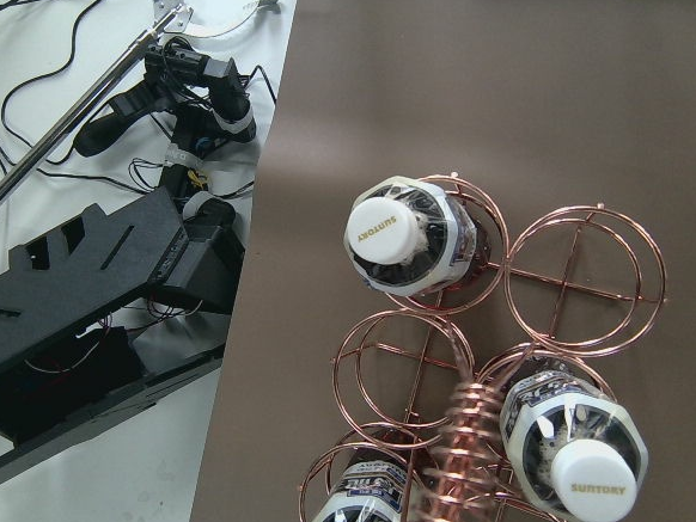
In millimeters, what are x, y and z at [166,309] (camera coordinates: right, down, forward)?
(-200, 54, 610)

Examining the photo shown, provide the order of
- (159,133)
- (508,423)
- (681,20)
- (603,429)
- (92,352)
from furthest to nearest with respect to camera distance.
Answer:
(159,133), (92,352), (681,20), (508,423), (603,429)

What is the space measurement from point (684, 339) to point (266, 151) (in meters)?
0.367

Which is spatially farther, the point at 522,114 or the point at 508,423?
the point at 522,114

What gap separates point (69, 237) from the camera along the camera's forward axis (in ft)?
1.815

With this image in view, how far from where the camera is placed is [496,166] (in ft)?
1.474

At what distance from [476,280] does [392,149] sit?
0.425ft

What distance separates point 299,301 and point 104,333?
252 mm

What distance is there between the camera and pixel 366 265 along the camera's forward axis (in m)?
0.288

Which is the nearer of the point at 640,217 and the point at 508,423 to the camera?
the point at 508,423

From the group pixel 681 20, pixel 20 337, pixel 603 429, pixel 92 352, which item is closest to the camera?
pixel 603 429

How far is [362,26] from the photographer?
1.586 ft

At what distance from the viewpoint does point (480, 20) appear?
45.8 cm

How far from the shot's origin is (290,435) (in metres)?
0.483

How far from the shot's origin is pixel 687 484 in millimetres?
404

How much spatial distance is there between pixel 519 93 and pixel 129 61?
17.34 inches

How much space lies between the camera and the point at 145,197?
0.545 metres

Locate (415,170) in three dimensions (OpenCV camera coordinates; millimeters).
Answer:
(56, -76, 466)

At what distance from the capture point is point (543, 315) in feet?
1.427

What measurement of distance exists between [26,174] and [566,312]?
604 millimetres

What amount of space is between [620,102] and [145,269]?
409mm

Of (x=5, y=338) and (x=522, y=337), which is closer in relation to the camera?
(x=522, y=337)

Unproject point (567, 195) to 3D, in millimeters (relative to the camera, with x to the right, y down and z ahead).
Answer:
(170, -51, 435)
